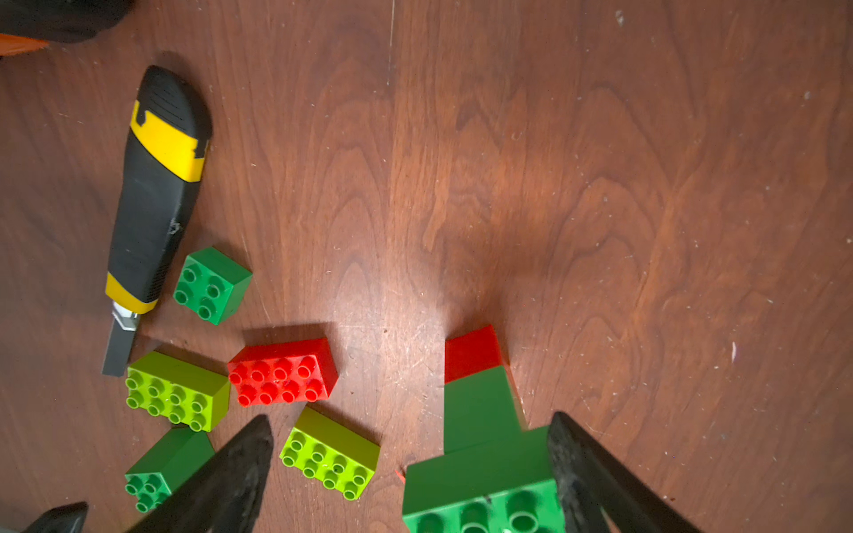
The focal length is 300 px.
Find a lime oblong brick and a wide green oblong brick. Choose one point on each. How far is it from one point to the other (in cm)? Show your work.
Lime oblong brick: at (336, 458), depth ~ 20.6 cm
Wide green oblong brick: at (179, 391), depth ~ 20.1 cm
Difference in the image plane ~ 11.4 cm
Depth difference = 20.6 - 20.1 = 0.5 cm
Straight-line distance = sqrt(difference in the image plane**2 + depth difference**2) = sqrt(11.4**2 + 0.5**2) = 11.4 cm
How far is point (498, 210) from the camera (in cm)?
16.7
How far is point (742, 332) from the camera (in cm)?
17.4
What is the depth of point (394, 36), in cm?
14.8
